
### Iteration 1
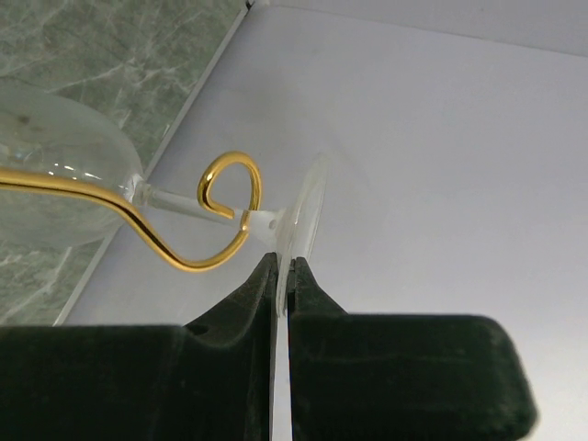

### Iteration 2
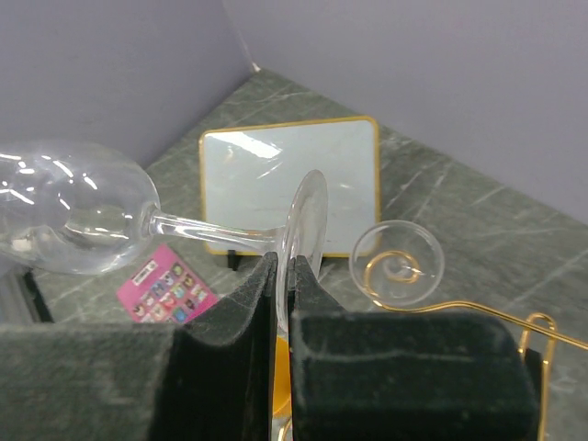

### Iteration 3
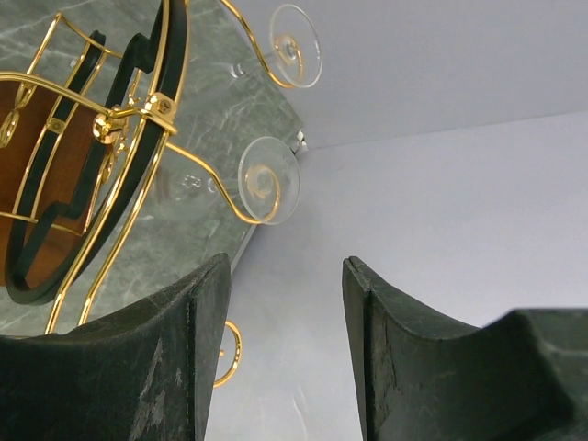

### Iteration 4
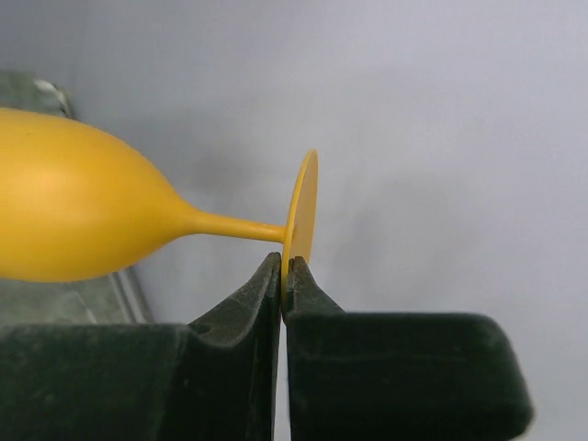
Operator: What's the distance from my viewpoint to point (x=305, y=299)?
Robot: 94 millimetres.
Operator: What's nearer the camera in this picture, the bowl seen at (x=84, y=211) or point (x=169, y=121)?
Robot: The bowl seen at (x=84, y=211).
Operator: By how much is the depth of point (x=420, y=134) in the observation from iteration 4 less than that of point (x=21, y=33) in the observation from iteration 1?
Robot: 43 millimetres.
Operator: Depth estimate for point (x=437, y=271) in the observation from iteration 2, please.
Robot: 263 millimetres.
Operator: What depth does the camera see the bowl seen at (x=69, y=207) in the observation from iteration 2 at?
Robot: 159 millimetres.
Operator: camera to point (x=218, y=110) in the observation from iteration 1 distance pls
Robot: 488 millimetres.
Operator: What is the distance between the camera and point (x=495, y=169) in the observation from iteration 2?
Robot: 563 millimetres.
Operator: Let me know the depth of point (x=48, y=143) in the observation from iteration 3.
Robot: 377 millimetres.
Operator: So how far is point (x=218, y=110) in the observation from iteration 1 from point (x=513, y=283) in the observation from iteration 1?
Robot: 403 millimetres.
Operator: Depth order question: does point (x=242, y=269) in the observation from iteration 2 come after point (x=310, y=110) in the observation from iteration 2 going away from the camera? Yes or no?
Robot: No.
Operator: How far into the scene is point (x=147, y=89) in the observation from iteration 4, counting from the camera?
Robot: 433 millimetres.
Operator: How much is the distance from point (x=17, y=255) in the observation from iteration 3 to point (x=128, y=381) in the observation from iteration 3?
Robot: 339 millimetres.
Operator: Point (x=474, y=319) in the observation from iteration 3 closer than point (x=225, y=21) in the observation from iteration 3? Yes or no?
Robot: Yes.
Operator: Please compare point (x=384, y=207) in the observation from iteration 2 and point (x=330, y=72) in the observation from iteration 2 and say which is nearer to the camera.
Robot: Point (x=384, y=207) in the observation from iteration 2.
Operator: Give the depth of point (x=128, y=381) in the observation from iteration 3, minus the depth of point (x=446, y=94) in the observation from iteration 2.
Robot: -461 millimetres.
